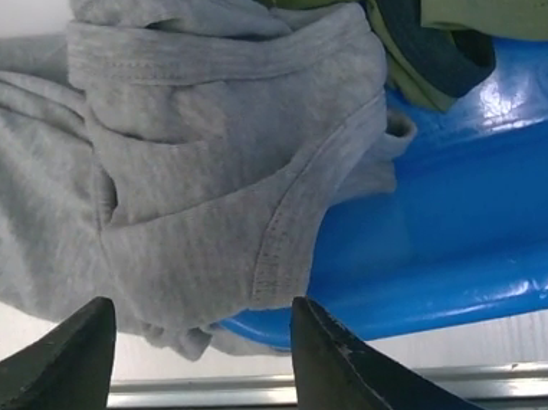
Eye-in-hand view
Prompt: Is the distance from the camera to pixel x=255, y=200 smaller than the distance from the camera to pixel x=430, y=17? Return a boolean.
Response: True

Prompt: Compare the depth of pixel x=442, y=15 and pixel x=302, y=105; which is closer to the camera?
Response: That's pixel x=302, y=105.

Prompt: Quick one: depth of pixel x=217, y=156? I need it in cm.
Response: Somewhere near 16 cm.

Prompt: Could you tell me how far apart pixel x=302, y=105 and pixel x=255, y=200 really are? I need it in cm.
Response: I'd say 4 cm.

